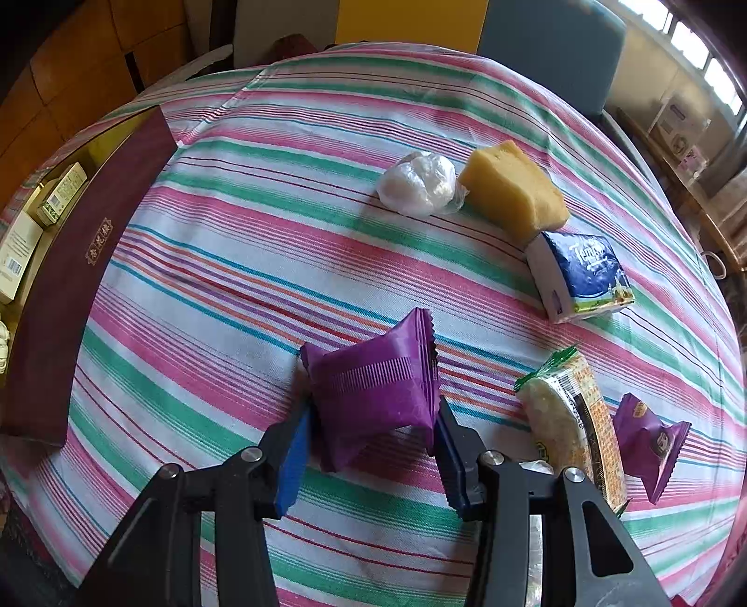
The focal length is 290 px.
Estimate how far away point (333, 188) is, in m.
0.17
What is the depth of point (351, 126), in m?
0.20
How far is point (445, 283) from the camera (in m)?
0.15
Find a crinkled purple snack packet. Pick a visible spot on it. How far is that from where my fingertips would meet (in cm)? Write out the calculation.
Where the fingertips would meet: at (373, 406), depth ≈ 12.9 cm
Crinkled purple snack packet: at (374, 386), depth ≈ 9.5 cm
Ahead = object depth - fingertip depth = 9.5 - 12.9 = -3.4 cm
Right of the fingertips ≈ 0.0 cm
Down from the fingertips ≈ -1.6 cm
Total distance = √(ahead² + right² + down²) = √((-3.4)² + 0.0² + (-1.6)²) = 3.8 cm
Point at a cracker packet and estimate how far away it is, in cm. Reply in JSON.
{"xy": [561, 399], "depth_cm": 10.0}
